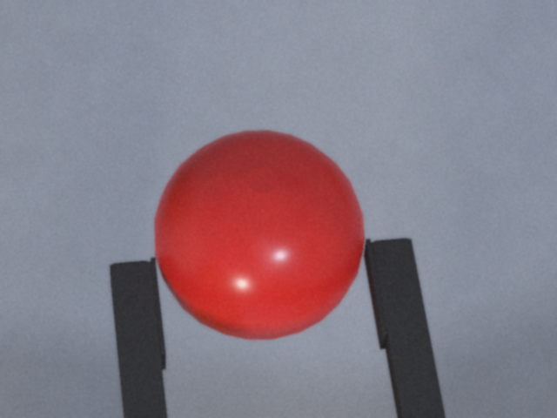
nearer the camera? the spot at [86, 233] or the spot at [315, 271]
spot at [315, 271]

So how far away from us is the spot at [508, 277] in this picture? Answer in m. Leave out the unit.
1.56

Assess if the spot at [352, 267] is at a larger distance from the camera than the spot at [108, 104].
No

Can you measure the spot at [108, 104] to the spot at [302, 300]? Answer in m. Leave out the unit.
0.91

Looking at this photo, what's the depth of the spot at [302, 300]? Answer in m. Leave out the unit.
0.69

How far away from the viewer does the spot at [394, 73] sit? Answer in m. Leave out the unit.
1.59

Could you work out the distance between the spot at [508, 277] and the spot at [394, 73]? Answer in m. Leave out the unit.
0.17

